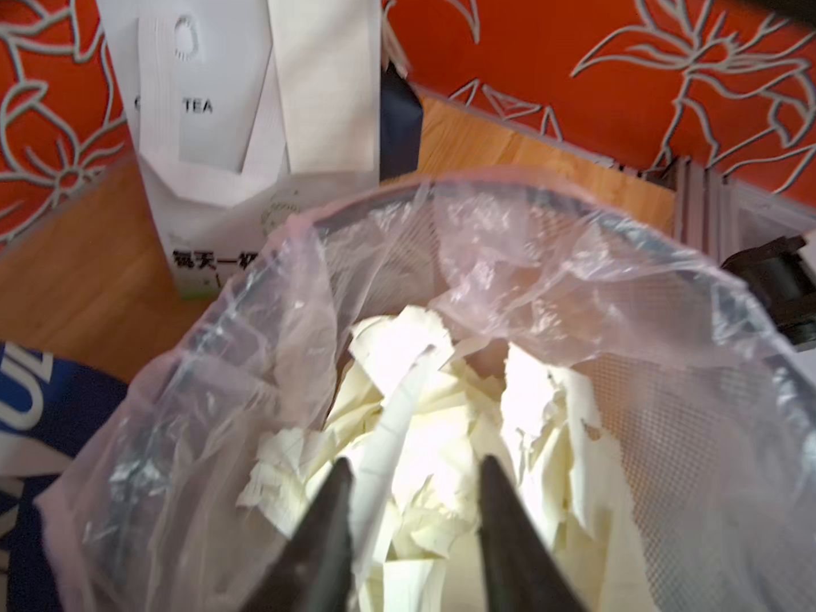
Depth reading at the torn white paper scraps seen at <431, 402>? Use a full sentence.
Seen from the camera, the torn white paper scraps seen at <431, 402> lie at a depth of 219 millimeters.
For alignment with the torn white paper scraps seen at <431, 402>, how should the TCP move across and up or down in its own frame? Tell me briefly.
The gripper should go 9 millimeters right and 79 millimeters down.
